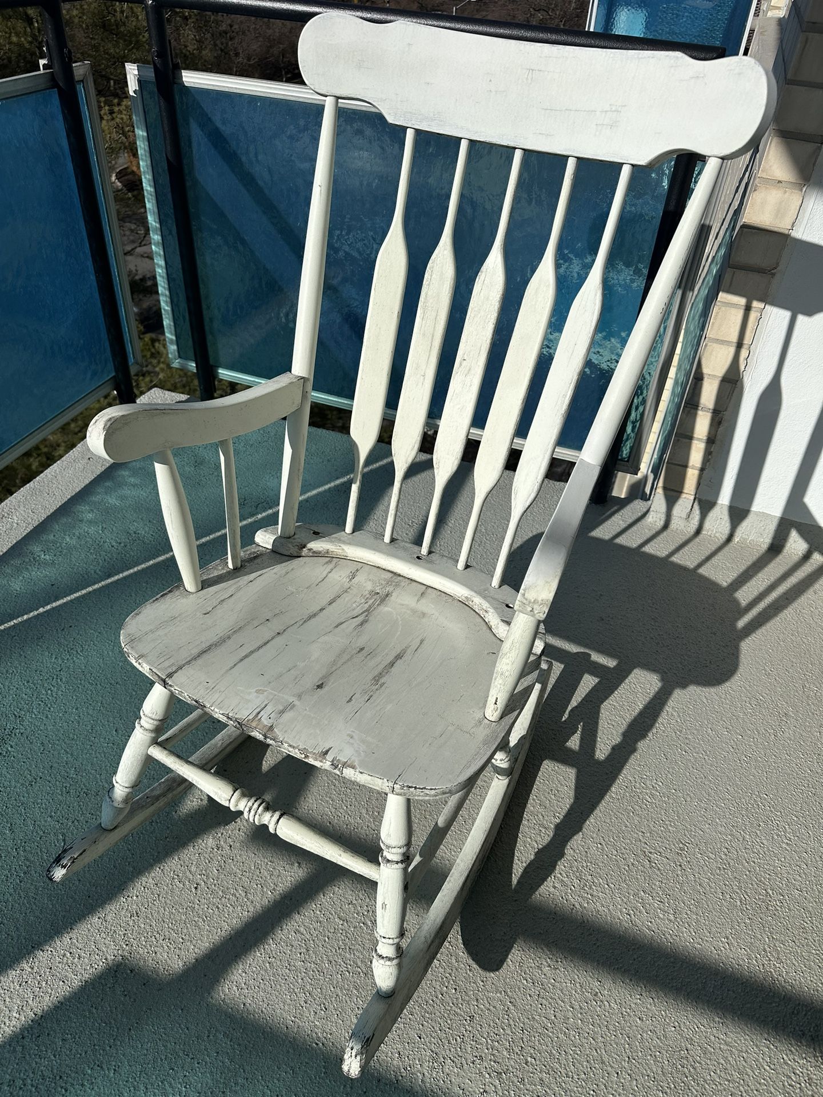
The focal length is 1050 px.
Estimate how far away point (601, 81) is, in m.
1.110
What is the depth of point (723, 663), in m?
1.787
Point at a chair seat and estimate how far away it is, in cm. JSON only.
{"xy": [335, 666], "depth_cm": 119.4}
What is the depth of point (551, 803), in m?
1.531
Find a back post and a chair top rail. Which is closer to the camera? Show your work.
Back post: pixel (308, 319), depth ≈ 131.0 cm
Chair top rail: pixel (542, 92), depth ≈ 114.3 cm
Depths: 114.3 < 131.0
Answer: chair top rail
